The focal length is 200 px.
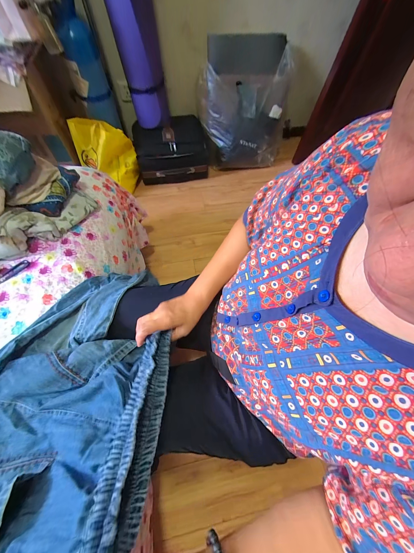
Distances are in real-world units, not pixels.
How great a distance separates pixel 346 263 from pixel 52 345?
540 mm

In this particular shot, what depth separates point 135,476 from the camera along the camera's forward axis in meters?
0.285

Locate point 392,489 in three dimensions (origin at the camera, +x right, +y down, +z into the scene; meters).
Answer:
(0.163, 0.187, 0.179)

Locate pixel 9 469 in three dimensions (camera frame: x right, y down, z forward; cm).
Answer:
(-31.3, 30.5, 32.4)

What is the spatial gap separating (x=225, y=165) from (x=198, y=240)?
0.613 meters

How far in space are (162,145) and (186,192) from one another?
30.7cm

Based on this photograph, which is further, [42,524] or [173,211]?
[173,211]

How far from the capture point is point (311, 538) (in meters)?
0.246

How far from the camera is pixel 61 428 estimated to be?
0.328 metres

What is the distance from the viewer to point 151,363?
0.363m

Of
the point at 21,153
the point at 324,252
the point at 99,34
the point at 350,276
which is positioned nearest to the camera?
the point at 350,276

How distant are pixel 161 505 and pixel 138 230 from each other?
3.277 feet

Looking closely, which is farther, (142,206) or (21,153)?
(142,206)

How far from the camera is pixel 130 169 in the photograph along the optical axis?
4.097 ft

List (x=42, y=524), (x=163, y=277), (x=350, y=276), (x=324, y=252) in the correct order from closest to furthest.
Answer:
(x=350, y=276), (x=324, y=252), (x=42, y=524), (x=163, y=277)

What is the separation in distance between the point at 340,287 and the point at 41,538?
0.458 m

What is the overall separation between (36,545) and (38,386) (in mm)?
203

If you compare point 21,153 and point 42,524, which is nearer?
point 42,524

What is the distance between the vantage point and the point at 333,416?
20.3 cm

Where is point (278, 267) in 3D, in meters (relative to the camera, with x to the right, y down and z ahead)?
(0.098, -0.012, 0.278)

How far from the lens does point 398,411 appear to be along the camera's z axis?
0.166 meters

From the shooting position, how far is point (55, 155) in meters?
1.212

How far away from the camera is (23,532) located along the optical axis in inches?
10.48
